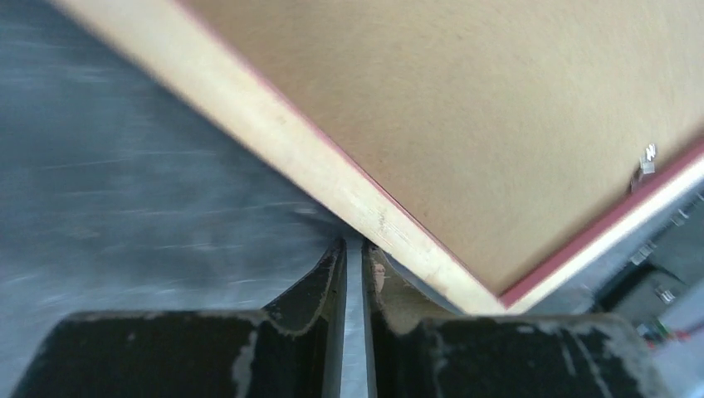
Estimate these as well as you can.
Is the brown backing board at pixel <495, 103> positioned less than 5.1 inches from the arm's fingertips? yes
